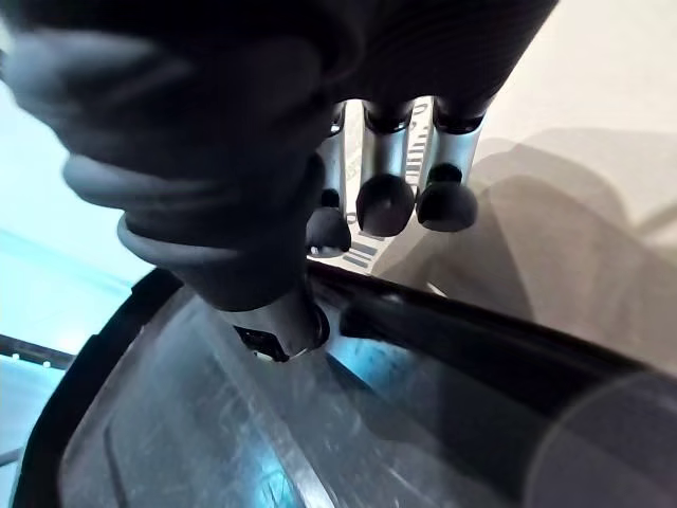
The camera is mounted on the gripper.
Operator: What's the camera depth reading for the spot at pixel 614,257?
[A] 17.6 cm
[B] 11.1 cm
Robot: [B]
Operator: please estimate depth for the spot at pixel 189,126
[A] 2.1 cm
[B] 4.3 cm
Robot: [B]
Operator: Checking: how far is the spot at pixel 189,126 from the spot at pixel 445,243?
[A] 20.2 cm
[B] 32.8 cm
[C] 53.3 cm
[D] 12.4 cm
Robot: [D]
